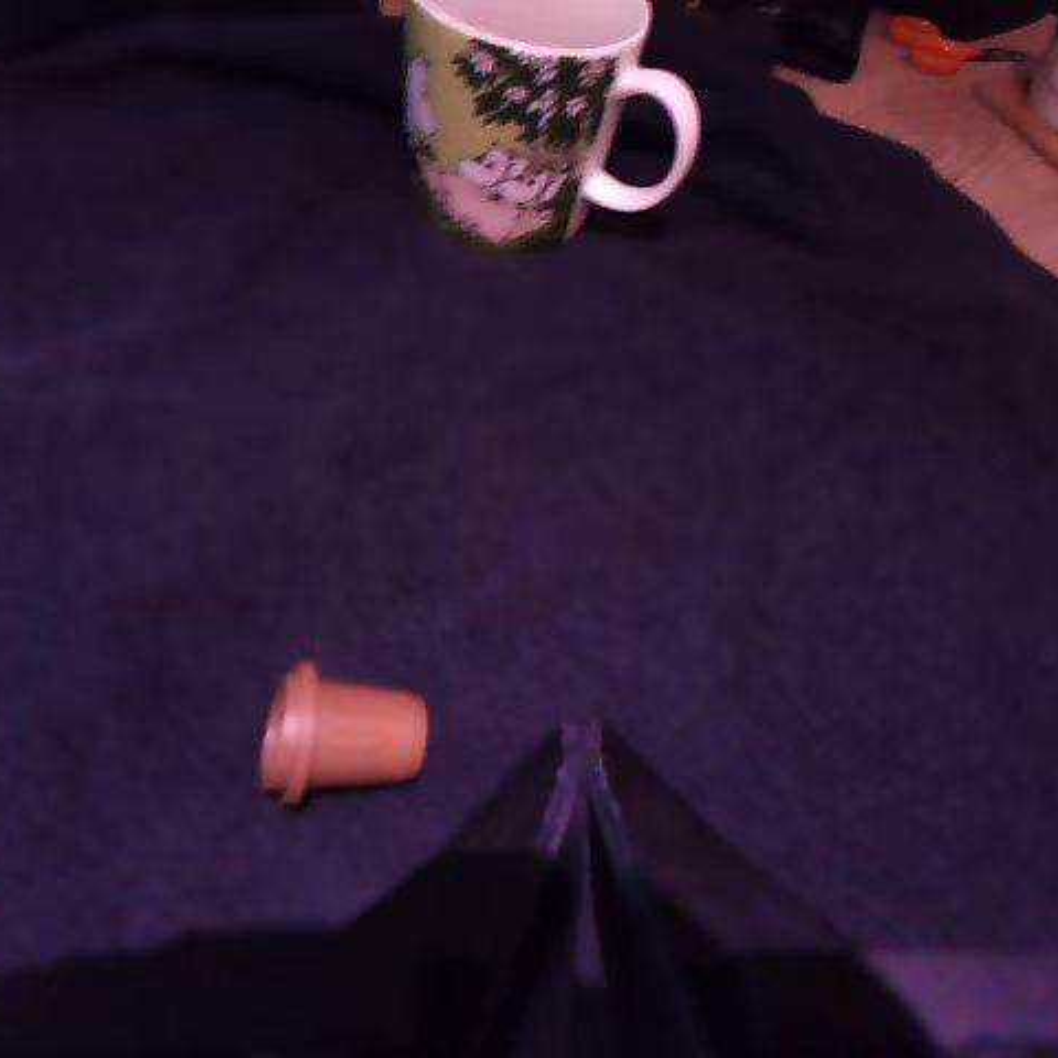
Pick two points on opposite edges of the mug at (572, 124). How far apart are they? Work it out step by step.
Physical span ≈ 10.3 cm
Edges: (406, 124), (699, 124)
Span in pixels = 699 − 406 = 293 px
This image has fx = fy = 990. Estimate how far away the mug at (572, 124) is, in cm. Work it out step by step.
Depth = focal length × physical span / span in pixels = 990 × 10.3 / 293 = 34.8 cm
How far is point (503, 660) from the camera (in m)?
0.260
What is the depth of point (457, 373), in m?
0.324
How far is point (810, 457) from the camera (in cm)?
32.4
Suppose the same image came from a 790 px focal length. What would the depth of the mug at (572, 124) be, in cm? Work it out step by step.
Depth = focal length × physical span / span in pixels = 790 × 10.3 / 293 = 27.8 cm
